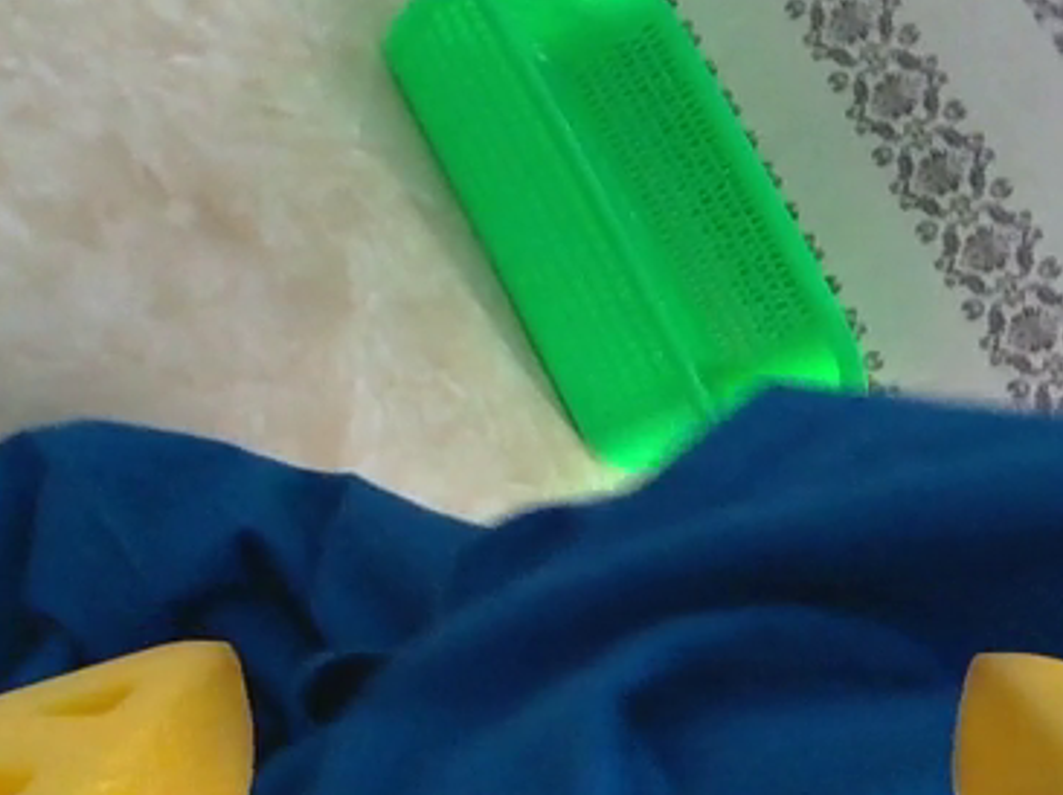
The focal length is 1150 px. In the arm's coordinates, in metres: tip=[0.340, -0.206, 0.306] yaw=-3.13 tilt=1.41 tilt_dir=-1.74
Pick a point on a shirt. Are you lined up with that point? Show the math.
Shirt: at (846, 660)
Going straight down, the gripper lands: below the picture
Gap right in the picture ≈ 0.085 m
Gap up in the picture ≈ 0.054 m
Picture right, in the arm's axes = (cos(yaw), sin(yaw)) = (cos(-3.13), sin(-3.13)) = (-1.000, -0.012)
Picture up, in the arm's axes = (-sin(yaw), cos(yaw)) = (0.012, -1.000)
Move = gap right × picture right + gap up × picture up = 0.085 × (-1.000, -0.012) + 0.054 × (0.012, -1.000) = (-0.084, -0.055) m
Target = tip + move = (0.340, -0.206) + (-0.084, -0.055) = (0.256, -0.261) m
Distance to move = √((-0.084)² + (-0.055)²) = 0.100 m
Lined up (within 0.02 m)? 0.100 ≥ 0.02, so no
